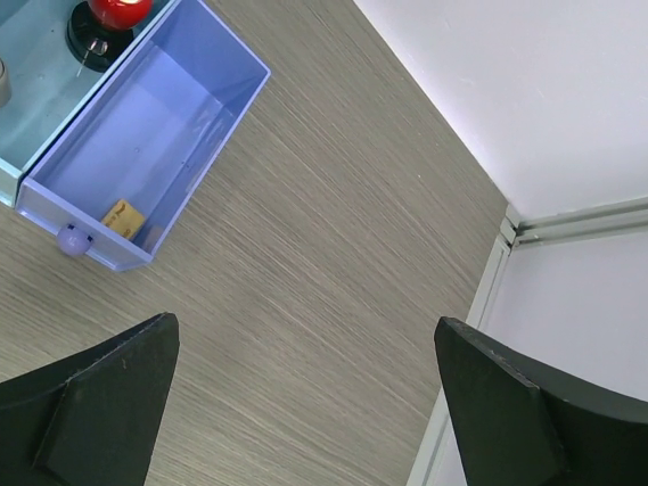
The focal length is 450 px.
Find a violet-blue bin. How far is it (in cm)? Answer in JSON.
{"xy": [142, 145], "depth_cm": 32.7}
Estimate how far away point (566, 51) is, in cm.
43.7
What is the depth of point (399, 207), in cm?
48.3
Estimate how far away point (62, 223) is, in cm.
26.4
